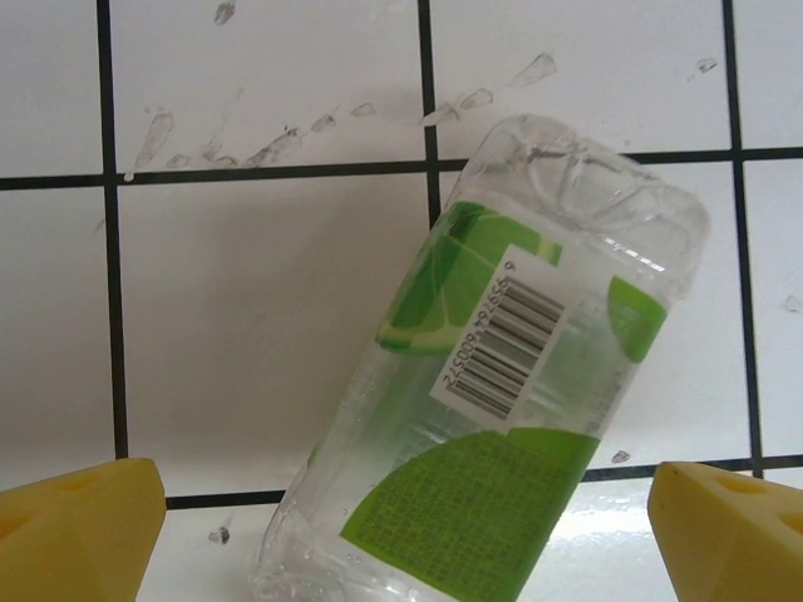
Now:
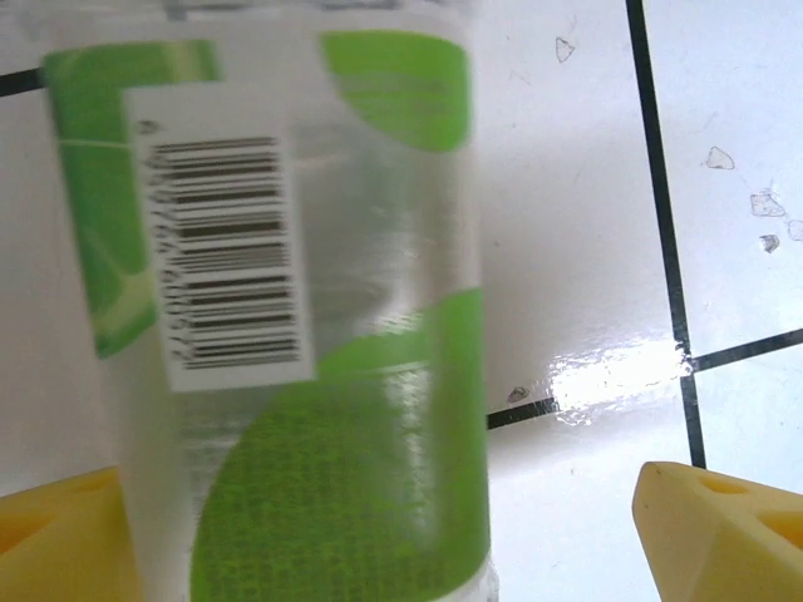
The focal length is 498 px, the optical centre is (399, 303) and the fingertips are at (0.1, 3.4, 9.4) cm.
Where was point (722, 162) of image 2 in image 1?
[797, 307]
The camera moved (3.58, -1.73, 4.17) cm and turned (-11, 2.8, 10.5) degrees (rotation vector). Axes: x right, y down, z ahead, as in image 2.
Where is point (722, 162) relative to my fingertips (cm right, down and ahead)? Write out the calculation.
Match in image 1: (797, 307)
Lens distortion: small, but there's too little parallax to triangulate reliably
Depth ~ 12.0 cm
Right of the camera ~ 7.9 cm
Down from the camera ~ -3.5 cm
Offset = (right, down, depth) - fingertips = (7.9, -3.5, 12.0) - (0.1, 3.4, 9.4) = (7.8, -6.9, 2.6) cm
If I closed now, would that point be between the fingertips? no
